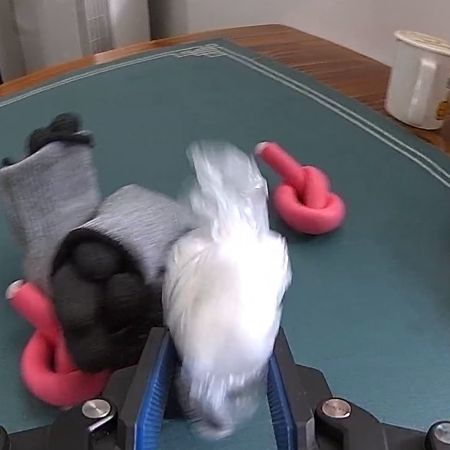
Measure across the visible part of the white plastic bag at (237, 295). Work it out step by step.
Real size ≈ 3.6 cm
Opposite edges: (163, 280), (281, 304)
Size in pixels = √((281 − 163)² + (304 − 280)²) = 120 px
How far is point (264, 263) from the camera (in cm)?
10.5
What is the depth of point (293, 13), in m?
0.698
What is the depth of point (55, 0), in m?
0.991
